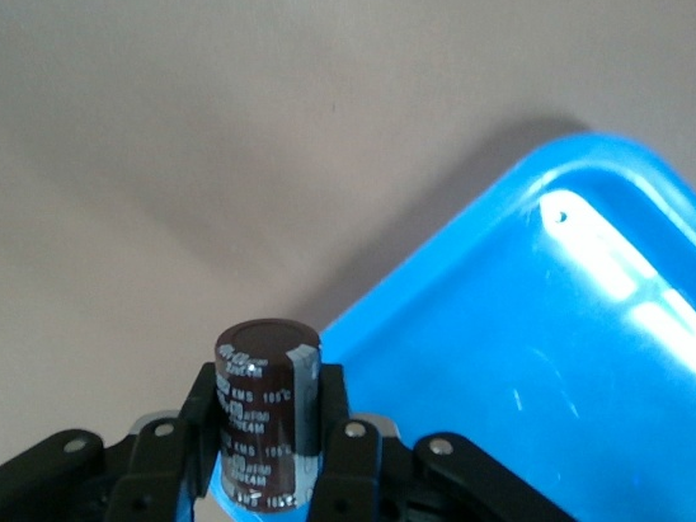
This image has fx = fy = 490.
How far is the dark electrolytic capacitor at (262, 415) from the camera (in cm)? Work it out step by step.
Physical span ≈ 2.6 cm
Opposite edges: (224, 415), (318, 415)
Span in the image = 318 - 224 = 94 px
Depth = focal length · physical span / span in the image = 490 · 2.6 / 94 = 13.6 cm
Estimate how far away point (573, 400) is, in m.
0.239
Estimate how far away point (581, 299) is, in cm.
22.9
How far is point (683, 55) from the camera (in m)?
0.204
